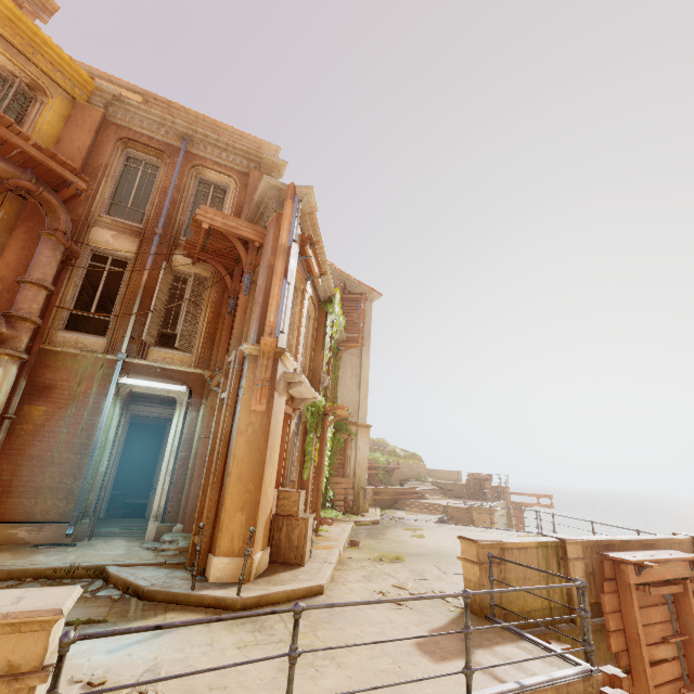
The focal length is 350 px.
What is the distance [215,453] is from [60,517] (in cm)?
443

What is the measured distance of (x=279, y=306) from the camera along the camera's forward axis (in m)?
7.57

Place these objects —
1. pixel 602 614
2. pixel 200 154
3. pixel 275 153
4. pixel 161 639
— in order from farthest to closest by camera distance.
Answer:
pixel 275 153
pixel 200 154
pixel 602 614
pixel 161 639

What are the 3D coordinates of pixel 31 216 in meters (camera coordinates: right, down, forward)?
(-8.55, -3.54, 9.41)

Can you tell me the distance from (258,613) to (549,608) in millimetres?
6469

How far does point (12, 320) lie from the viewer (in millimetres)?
8148

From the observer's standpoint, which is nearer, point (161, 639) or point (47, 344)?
point (161, 639)

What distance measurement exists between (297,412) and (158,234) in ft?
22.9

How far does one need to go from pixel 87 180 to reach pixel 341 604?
1128cm

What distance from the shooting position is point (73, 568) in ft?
21.0

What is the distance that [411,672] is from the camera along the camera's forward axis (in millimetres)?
4160

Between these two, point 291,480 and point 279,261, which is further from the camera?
point 291,480

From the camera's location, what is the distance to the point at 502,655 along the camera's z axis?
473cm

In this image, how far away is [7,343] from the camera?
7969mm

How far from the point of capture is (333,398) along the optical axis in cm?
1836

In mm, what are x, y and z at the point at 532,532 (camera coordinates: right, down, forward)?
(8701, 8701, 16234)

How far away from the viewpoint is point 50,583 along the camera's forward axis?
6098 millimetres

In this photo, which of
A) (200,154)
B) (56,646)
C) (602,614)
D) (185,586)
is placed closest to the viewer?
(56,646)

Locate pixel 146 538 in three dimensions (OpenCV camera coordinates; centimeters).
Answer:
(-510, 488, 884)

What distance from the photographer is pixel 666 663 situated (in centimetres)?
726

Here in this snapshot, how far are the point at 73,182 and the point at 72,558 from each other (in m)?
8.90

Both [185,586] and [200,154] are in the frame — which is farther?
[200,154]

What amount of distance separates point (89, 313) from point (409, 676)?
33.7 feet
